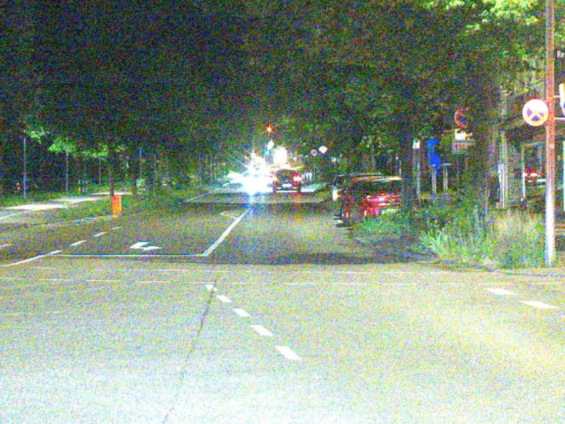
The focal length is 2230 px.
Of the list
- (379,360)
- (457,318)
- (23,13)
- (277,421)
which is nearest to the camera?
(277,421)

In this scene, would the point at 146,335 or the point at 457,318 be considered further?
the point at 457,318

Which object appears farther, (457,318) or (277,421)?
(457,318)

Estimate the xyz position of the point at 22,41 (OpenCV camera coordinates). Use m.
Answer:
(-8.19, -5.35, 70.09)

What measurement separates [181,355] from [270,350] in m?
1.13

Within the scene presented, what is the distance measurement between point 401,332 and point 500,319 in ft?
8.46

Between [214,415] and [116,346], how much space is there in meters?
5.92

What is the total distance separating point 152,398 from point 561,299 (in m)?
13.9

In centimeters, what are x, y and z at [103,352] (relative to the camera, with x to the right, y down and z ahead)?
(-152, 119, 1893)

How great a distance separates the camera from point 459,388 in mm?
16083

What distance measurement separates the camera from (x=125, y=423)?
1351 centimetres

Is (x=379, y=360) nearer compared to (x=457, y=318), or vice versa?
(x=379, y=360)

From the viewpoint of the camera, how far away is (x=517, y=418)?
14.1m

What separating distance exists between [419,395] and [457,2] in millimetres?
23442

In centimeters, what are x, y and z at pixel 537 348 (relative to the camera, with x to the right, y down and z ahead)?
(232, 123, 2039)

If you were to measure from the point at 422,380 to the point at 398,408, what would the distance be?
88.6 inches

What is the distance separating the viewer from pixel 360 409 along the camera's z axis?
14.5m

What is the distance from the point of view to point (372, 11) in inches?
1581

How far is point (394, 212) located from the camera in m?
61.9

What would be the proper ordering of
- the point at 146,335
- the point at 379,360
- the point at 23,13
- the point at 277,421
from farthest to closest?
1. the point at 23,13
2. the point at 146,335
3. the point at 379,360
4. the point at 277,421

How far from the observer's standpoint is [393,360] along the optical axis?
61.5ft

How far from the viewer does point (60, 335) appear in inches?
837

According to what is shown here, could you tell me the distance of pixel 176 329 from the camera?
72.9ft
